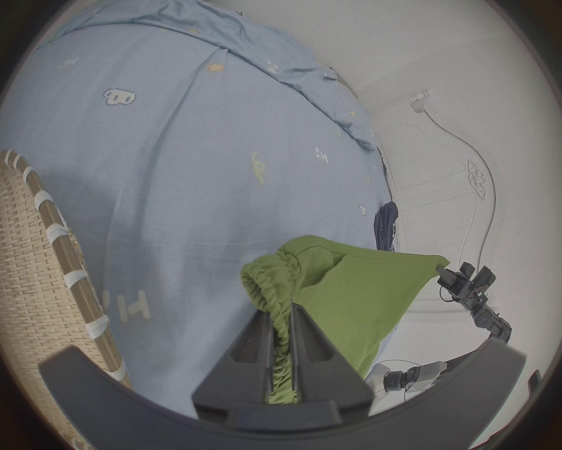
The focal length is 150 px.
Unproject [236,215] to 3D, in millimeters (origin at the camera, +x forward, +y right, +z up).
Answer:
(182, -54, 12)

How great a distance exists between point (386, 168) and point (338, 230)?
817 mm

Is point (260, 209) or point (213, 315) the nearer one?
point (213, 315)

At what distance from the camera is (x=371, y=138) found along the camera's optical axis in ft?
1.975

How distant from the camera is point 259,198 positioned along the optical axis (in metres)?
0.208

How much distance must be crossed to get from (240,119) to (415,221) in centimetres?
99.1

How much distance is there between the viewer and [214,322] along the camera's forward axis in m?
0.138

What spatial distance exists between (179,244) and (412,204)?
1072mm

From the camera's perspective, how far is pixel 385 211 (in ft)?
1.851

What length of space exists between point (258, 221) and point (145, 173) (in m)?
0.145

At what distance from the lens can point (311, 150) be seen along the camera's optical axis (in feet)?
1.054

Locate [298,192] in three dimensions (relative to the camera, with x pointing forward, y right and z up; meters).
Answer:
(0.263, 0.030, 0.057)

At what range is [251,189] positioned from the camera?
203mm

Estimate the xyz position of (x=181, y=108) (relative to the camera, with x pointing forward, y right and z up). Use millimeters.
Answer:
(151, -134, 158)

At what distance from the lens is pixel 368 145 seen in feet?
2.005

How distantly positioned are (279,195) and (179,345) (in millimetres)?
231

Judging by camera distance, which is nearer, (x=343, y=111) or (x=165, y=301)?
(x=165, y=301)

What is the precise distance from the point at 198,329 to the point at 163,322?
0.036 metres

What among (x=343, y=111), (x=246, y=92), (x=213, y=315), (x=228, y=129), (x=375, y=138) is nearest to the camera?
(x=213, y=315)

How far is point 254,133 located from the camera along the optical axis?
22.4 centimetres

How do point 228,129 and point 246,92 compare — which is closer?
point 228,129

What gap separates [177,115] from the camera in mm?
147

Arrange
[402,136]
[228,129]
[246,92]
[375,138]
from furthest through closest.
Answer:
[402,136] → [375,138] → [246,92] → [228,129]
